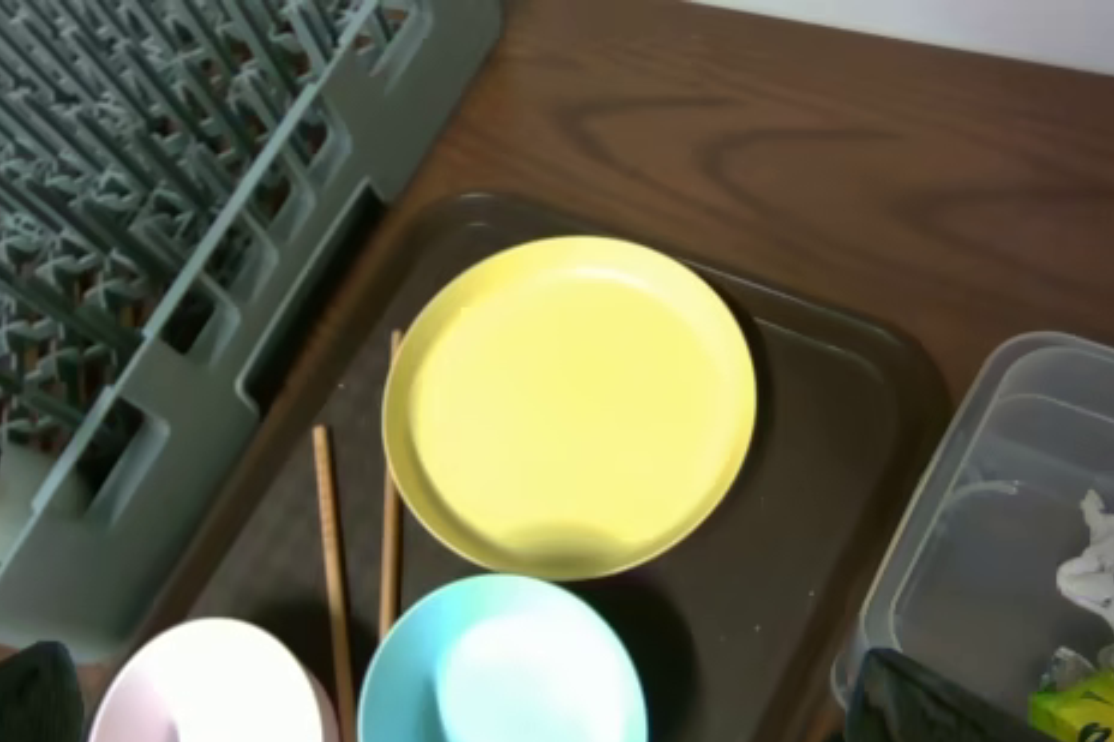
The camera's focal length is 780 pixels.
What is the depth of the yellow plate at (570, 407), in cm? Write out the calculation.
Actual size ≈ 18.5 cm
Opposite edges: (385, 409), (755, 409)
Size in the image = 755 - 385 = 370 px
Distance from the camera = focal length × actual size / size in the image = 780 × 18.5 / 370 = 39.0 cm
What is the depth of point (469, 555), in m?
0.38
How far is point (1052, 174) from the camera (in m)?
0.39
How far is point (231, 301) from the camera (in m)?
0.41
